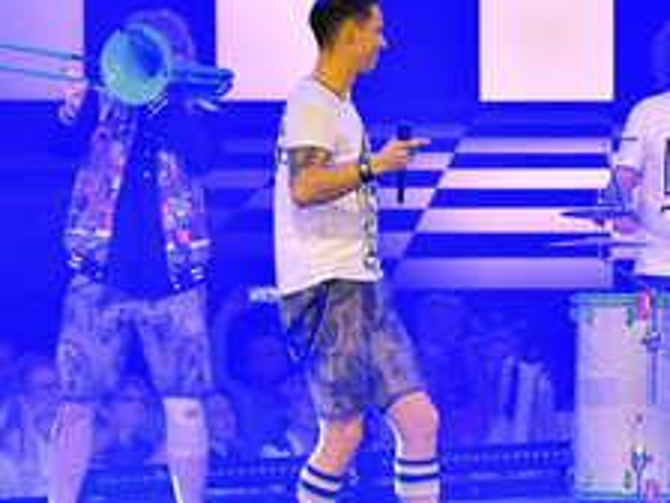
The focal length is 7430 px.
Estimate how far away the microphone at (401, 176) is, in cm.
2230.0
